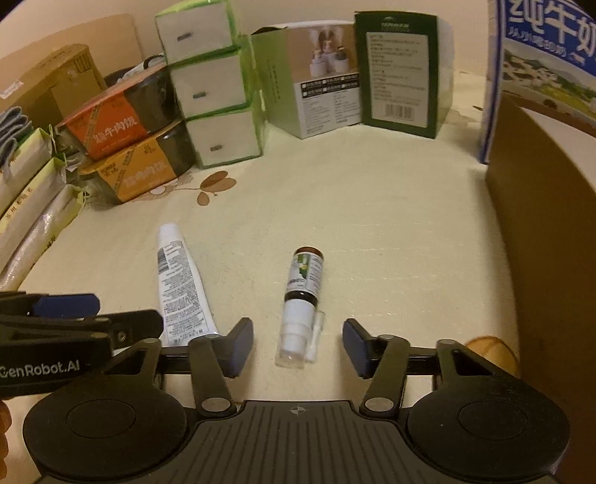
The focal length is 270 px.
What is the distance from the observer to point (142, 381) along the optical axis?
0.060 meters

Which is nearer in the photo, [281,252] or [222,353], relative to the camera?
[222,353]

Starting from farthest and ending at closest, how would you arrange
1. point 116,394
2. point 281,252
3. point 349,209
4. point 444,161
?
point 444,161 → point 349,209 → point 281,252 → point 116,394

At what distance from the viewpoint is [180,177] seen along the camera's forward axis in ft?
1.263

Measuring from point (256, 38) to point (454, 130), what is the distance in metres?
0.364

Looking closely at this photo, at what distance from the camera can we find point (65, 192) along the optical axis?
1.220 ft

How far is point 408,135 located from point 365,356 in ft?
1.301

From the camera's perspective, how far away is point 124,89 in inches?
9.77

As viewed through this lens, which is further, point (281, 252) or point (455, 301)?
point (281, 252)

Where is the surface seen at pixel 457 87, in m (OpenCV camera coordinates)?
(0.467, -0.497, 0.598)

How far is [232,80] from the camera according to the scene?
11.69 inches

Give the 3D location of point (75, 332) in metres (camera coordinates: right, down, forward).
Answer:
(-0.089, 0.030, 0.083)

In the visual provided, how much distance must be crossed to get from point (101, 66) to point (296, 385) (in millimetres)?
1299

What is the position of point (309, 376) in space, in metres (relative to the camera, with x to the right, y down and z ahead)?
(0.008, 0.074, 0.165)

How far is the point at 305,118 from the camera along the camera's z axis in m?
0.387

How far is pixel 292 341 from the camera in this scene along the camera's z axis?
0.546ft

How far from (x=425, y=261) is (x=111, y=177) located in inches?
16.26

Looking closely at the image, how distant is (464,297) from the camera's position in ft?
0.605

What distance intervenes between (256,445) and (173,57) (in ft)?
1.278

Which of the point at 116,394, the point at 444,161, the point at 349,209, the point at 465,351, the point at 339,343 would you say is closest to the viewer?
the point at 116,394

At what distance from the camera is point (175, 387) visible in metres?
0.156

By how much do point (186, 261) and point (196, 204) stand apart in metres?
0.115

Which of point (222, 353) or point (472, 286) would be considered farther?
point (472, 286)
